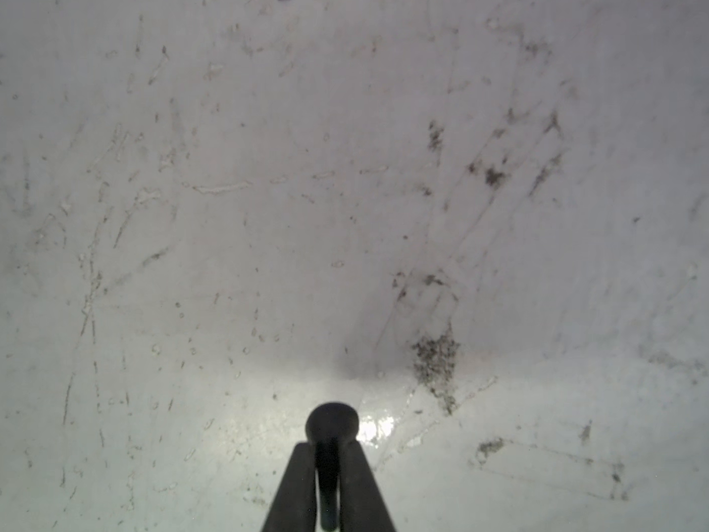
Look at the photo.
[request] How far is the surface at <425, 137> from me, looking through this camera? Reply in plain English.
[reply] The range from the camera to the surface at <425, 137> is 109 mm.
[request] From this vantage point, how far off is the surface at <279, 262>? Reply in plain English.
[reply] The z-distance from the camera to the surface at <279, 262> is 115 mm.
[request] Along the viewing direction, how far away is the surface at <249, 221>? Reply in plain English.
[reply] The image puts the surface at <249, 221> at a depth of 113 mm.
